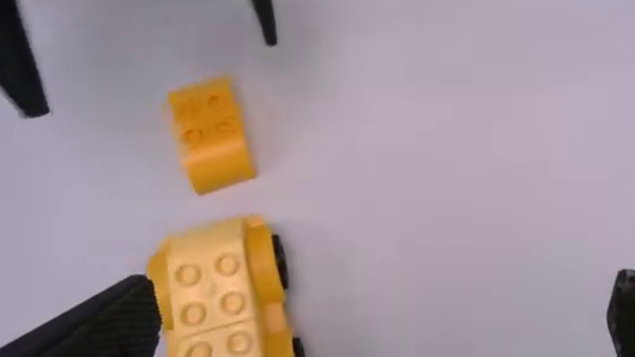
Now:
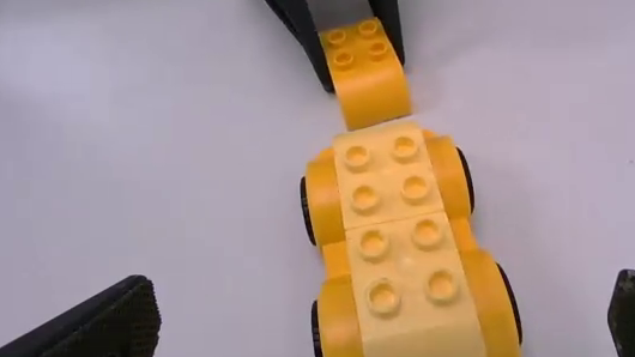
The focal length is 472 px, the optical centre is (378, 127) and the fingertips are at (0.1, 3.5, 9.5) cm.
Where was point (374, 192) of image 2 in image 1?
[200, 306]
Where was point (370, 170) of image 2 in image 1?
[198, 284]
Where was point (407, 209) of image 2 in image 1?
[226, 318]
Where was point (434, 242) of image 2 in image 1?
[243, 348]
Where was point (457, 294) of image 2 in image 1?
out of view
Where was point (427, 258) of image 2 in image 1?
out of view
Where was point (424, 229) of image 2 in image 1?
[237, 337]
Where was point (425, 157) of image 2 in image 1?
[243, 267]
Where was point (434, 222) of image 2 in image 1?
[245, 330]
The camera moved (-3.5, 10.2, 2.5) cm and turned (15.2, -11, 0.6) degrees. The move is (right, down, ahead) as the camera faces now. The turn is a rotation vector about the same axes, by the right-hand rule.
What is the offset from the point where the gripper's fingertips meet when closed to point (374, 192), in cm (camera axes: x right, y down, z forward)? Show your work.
In image 1: (200, 306)
Lens distortion: small
Corrected for the turn = (200, 306) rotated by (-15.2, 11, -0.6) degrees = (282, 455)
Parallax in y = 455 − 192 = 263 px
Pixels from centre = 455 − 127 = 328 px
Depth = (focal length × move down − pixels from centre × move ahead) ÷ parallax = (472 × 10.2 − 328 × 2.5) ÷ 263 = (4814.4 − 820) ÷ 263 = 3994.4 ÷ 263 = 15.2 cm
Right of the camera = (x − centre x) × depth ÷ focal length = (374 − 378) × 15.2 ÷ 472 = -0.1 cm
Down from the camera = (y − centre y) × depth ÷ focal length = (192 − 127) × 15.2 ÷ 472 = 2.1 cm
Offset = (right, down, depth) − fingertips = (-0.1, 2.1, 15.2) − (0.1, 3.5, 9.5) = (-0.2, -1.4, 5.7) cm
If I closed now, would that point be between the fingertips? no
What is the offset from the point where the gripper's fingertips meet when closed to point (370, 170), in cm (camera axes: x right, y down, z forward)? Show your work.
In image 1: (198, 284)
Lens distortion: small
Corrected for the turn = (198, 284) rotated by (-15.2, 11, -0.6) degrees = (282, 428)
Parallax in y = 428 − 170 = 258 px
Pixels from centre = 428 − 127 = 301 px
Depth = (focal length × move down − pixels from centre × move ahead) ÷ parallax = (472 × 10.2 − 301 × 2.5) ÷ 258 = (4814.4 − 752.5) ÷ 258 = 4061.9 ÷ 258 = 15.7 cm
Right of the camera = (x − centre x) × depth ÷ focal length = (370 − 378) × 15.7 ÷ 472 = -0.3 cm
Down from the camera = (y − centre y) × depth ÷ focal length = (170 − 127) × 15.7 ÷ 472 = 1.4 cm
Offset = (right, down, depth) − fingertips = (-0.3, 1.4, 15.7) − (0.1, 3.5, 9.5) = (-0.4, -2.1, 6.2) cm
If I closed now, would that point be between the fingertips? no
